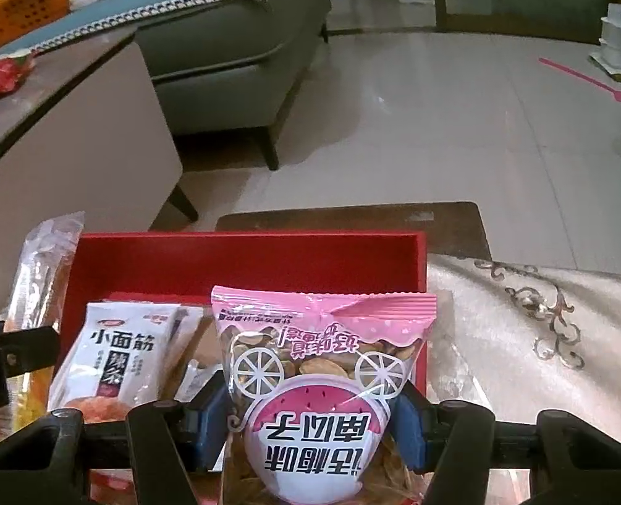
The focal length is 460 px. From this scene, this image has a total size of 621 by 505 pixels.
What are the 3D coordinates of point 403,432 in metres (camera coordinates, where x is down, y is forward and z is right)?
(0.045, 0.108, 0.023)

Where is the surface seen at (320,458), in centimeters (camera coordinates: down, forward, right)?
(5.6, 11.6, 0.3)

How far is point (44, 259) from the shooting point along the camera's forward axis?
0.201 meters

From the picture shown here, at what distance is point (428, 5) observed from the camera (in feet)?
6.042

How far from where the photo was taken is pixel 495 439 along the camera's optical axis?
0.269ft

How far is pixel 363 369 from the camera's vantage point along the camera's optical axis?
0.121 m

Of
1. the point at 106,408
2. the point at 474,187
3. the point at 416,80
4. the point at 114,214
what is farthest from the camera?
the point at 416,80

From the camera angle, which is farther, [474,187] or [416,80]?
[416,80]

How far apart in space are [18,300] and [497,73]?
1380 mm

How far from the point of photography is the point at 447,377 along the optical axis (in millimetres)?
284

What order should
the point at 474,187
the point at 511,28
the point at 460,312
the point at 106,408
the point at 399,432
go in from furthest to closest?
1. the point at 511,28
2. the point at 474,187
3. the point at 460,312
4. the point at 106,408
5. the point at 399,432

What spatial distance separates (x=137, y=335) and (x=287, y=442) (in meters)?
0.210

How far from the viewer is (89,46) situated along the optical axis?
0.617m

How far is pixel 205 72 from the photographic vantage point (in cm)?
79.4

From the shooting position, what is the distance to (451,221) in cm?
43.6

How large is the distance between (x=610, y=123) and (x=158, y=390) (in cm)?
119.8

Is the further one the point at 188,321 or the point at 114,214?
the point at 114,214

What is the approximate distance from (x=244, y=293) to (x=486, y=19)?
176.0 centimetres

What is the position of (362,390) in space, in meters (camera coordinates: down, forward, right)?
(0.037, 0.118, 0.014)

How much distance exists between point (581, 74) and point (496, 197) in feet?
2.532

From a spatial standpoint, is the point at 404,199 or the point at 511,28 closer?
the point at 404,199

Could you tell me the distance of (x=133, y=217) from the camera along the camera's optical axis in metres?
0.687

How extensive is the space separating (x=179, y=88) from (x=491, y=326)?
2.372ft
